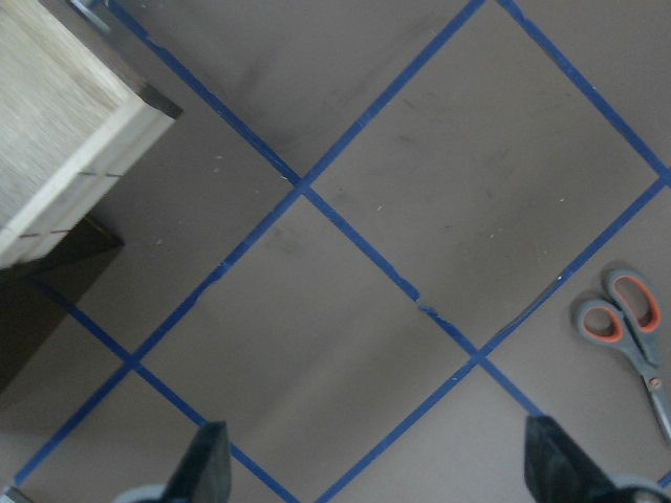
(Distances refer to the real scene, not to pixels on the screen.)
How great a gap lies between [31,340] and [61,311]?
0.043 m

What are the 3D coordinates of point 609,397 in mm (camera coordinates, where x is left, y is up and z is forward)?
(-267, -149, 482)

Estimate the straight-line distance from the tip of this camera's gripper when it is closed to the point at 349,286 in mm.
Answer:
307

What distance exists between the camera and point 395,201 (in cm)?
45.3

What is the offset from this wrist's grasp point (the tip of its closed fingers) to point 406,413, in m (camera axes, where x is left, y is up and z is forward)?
(-0.054, -0.106, 0.327)

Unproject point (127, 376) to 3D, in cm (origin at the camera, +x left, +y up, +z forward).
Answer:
(21.3, -12.7, 48.0)

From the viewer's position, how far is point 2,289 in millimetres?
304

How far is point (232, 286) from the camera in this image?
18.37 inches

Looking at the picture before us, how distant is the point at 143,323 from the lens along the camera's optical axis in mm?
472

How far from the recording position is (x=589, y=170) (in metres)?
0.448

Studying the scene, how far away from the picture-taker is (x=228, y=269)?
46.4 centimetres

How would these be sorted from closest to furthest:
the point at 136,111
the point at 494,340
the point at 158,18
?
the point at 136,111, the point at 158,18, the point at 494,340

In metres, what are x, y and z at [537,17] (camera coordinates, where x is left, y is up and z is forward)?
(-0.173, 0.205, 0.427)

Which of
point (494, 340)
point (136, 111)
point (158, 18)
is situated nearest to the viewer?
point (136, 111)

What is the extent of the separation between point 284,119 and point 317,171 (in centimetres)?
5.5

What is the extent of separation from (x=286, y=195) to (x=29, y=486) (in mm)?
405

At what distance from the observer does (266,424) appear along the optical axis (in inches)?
19.23

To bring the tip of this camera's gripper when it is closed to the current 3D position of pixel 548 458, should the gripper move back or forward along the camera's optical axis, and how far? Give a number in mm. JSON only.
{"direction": "back", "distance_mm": 31}

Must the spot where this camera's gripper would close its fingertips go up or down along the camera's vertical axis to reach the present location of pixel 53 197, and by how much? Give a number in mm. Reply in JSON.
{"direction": "up", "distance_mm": 90}

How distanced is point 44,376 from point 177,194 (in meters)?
0.230

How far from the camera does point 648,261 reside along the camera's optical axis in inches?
18.11

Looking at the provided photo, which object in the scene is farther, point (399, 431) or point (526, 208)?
point (399, 431)

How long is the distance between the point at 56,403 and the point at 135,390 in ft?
0.271

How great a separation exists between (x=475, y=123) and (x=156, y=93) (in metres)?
0.281

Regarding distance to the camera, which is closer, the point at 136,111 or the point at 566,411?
the point at 136,111

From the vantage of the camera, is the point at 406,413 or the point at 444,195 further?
the point at 406,413

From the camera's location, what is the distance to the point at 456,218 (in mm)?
455
